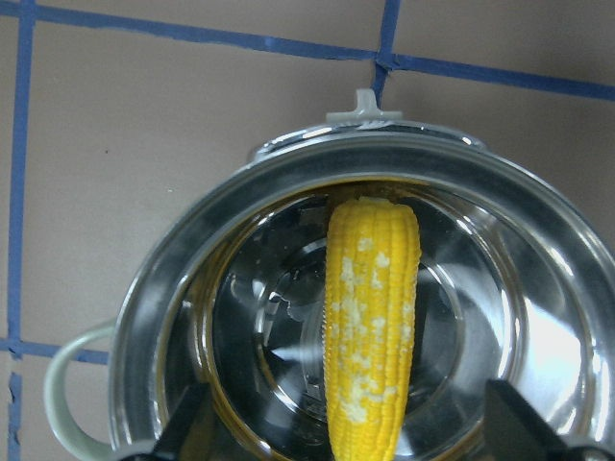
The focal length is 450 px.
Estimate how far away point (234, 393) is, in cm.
26.6
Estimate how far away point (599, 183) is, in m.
0.309
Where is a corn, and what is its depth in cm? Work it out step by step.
Pixel: (372, 237)
Endpoints: (324, 327), (413, 333)
Span in the image = sqrt((413 - 324)^2 + (333 - 327)^2) = 89 px
Physical span: about 4.8 cm
Distance = focal length * physical span / span in the image = 450 * 4.8 / 89 = 24.3 cm
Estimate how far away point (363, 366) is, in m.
0.233
